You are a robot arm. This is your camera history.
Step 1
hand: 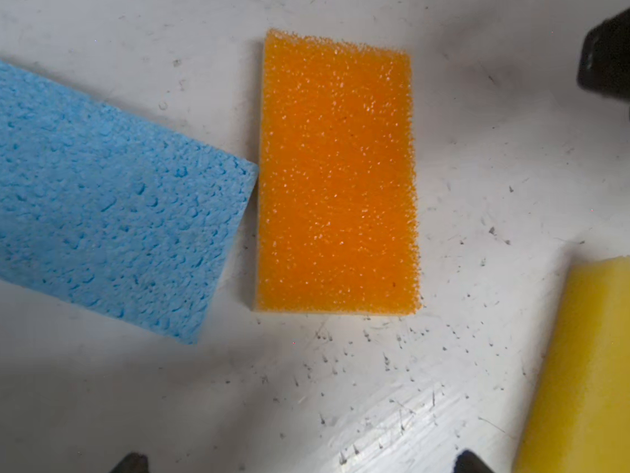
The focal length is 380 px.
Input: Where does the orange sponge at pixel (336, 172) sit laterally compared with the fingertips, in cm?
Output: right 1.9
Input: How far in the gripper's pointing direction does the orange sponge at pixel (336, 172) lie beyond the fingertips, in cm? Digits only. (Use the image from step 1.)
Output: 10.1
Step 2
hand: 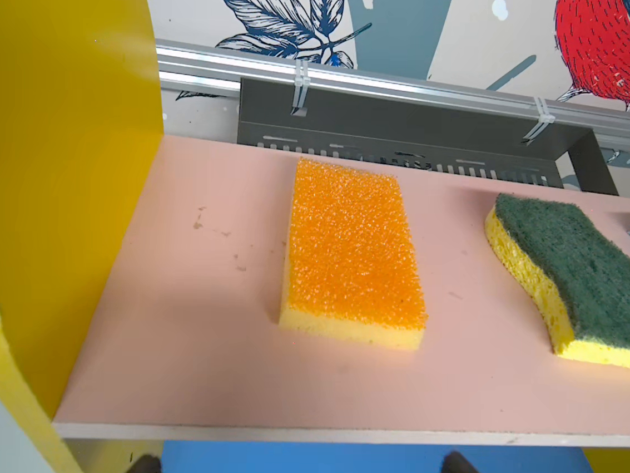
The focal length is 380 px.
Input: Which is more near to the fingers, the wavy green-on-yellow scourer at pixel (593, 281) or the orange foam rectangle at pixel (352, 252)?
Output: orange foam rectangle
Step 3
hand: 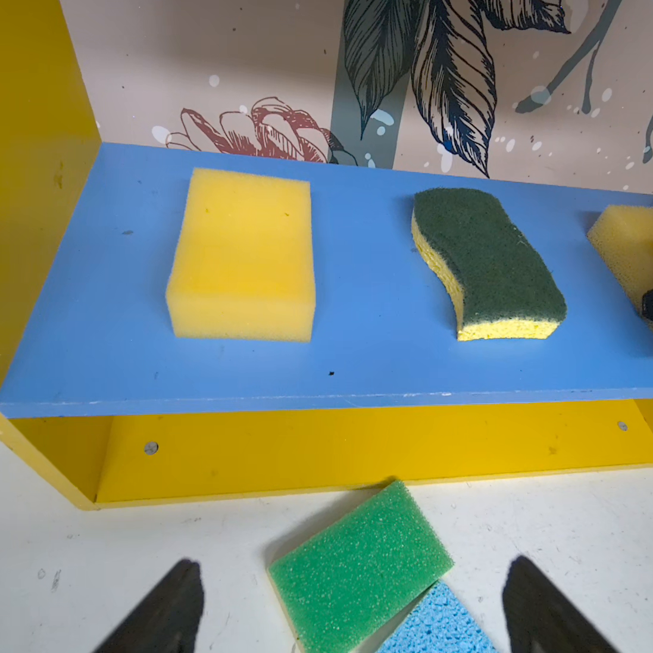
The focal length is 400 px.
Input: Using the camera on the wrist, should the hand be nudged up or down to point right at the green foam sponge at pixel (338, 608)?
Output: down
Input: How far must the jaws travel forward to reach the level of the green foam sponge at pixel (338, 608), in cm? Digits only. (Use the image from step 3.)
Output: 9.9
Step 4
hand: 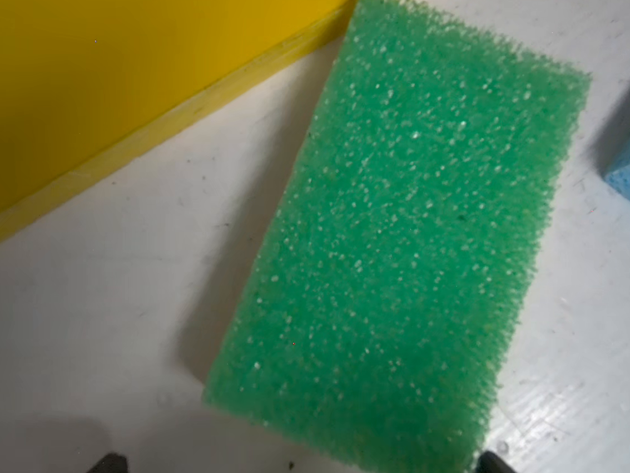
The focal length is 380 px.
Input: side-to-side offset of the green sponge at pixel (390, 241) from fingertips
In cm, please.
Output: right 2.5
